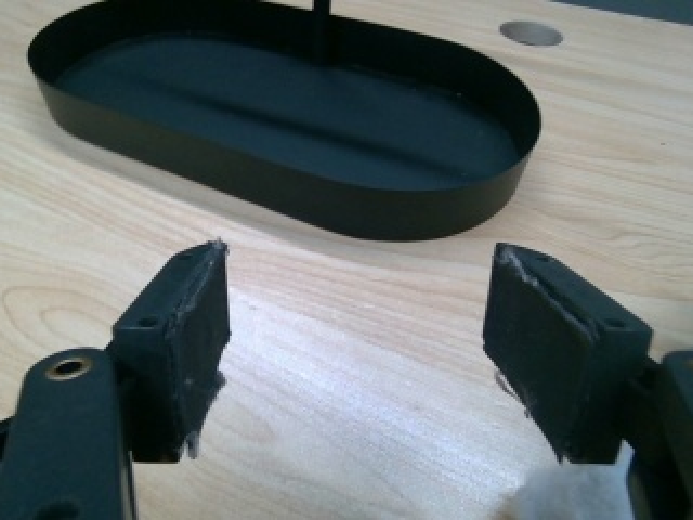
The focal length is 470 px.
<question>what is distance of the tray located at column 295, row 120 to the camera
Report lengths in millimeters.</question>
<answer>273mm or so.</answer>
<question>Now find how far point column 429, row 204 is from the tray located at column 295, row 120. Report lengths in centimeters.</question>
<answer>Just about 11.5cm.</answer>
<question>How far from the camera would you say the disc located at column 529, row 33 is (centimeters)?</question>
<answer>Around 38.8cm.</answer>
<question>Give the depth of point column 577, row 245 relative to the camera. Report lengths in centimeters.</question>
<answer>The camera is 22.1cm from point column 577, row 245.</answer>
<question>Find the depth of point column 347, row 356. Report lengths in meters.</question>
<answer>Somewhere near 0.172m.</answer>
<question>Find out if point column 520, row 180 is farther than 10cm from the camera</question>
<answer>yes</answer>
